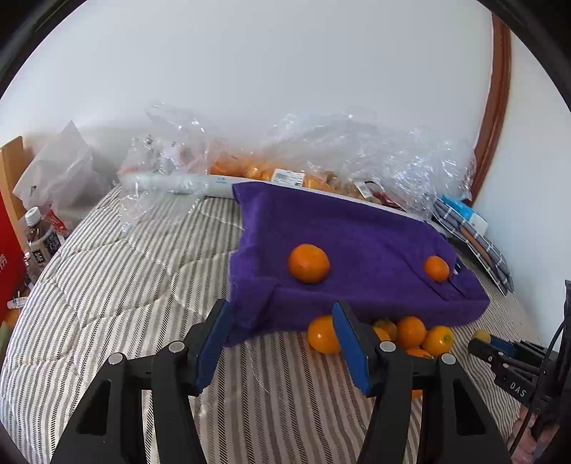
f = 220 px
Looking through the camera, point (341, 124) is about 16.1 in away.
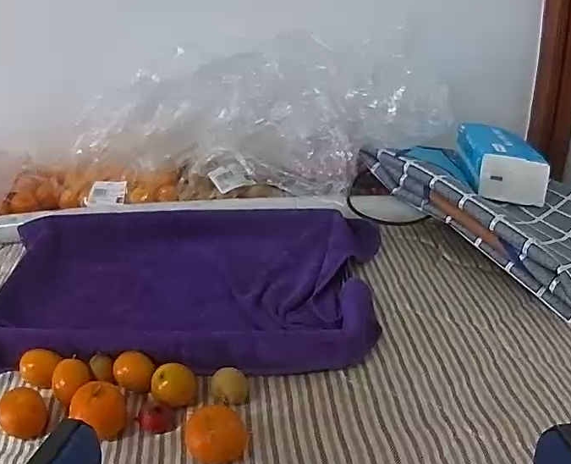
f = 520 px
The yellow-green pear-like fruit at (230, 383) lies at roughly 14.5 in from the camera.
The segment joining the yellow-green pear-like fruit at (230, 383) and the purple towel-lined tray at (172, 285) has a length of 6.3 in.
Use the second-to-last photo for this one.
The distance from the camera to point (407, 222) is 13.9 in.
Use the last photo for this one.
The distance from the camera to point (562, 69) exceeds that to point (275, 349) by 11.6 in.
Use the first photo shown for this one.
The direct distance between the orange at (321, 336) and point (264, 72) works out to 18.3 in.
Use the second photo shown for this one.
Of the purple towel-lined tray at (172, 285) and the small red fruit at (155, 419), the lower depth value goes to the small red fruit.
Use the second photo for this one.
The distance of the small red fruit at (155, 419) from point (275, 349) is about 4.1 in.
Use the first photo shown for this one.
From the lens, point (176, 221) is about 10.3 in away.
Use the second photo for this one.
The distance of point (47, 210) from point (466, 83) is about 24.6 in.
